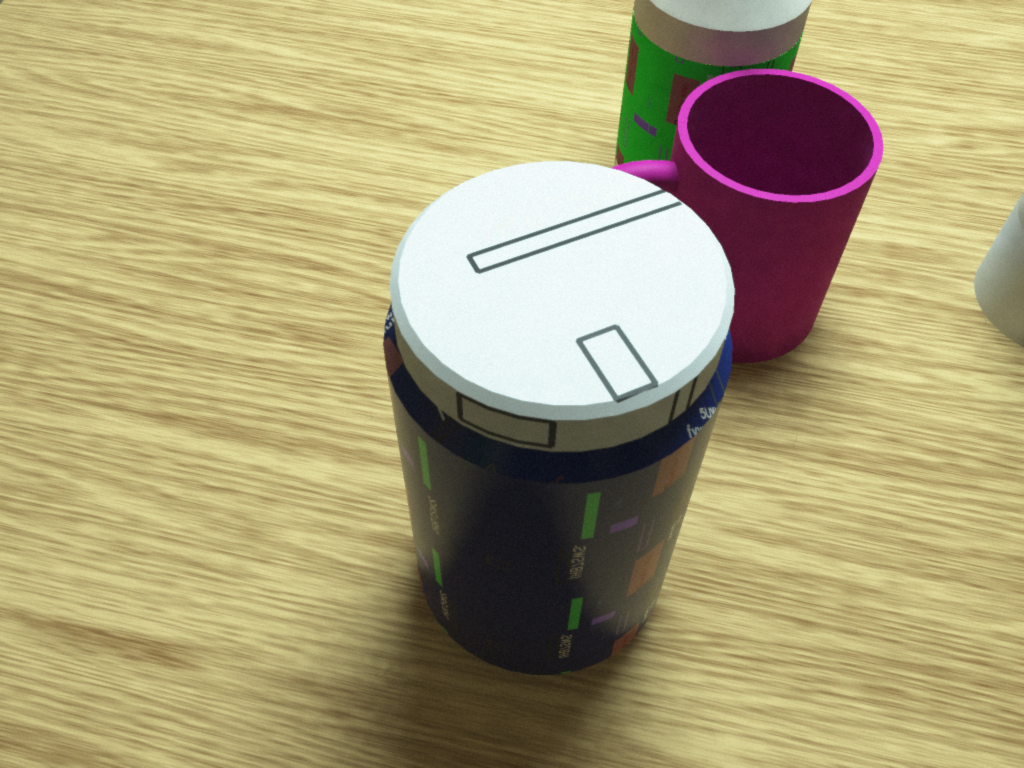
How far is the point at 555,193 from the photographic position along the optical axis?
0.211 m

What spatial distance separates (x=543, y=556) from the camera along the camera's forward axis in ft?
0.713

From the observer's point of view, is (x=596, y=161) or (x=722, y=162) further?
(x=596, y=161)

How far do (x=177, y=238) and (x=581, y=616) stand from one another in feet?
0.792

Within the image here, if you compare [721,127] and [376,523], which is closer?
[376,523]

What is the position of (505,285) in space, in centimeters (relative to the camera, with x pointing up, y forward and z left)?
(2.0, 19.5, 0.1)

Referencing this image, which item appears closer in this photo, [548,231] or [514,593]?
[548,231]

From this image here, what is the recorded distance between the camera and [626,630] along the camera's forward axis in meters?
0.274

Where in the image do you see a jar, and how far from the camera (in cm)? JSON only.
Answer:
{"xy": [553, 403], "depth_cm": 17.8}

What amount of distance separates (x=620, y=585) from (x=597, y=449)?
0.206 ft

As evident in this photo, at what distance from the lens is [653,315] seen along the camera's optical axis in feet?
0.625

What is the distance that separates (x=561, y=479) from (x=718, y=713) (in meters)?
0.128

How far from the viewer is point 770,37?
0.323 metres

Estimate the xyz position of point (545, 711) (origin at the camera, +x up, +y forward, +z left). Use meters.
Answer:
(-0.095, 0.280, -0.010)

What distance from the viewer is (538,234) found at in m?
0.203

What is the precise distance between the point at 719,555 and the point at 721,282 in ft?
0.457

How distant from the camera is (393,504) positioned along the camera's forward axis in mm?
320

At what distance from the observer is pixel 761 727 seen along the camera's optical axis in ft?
0.912
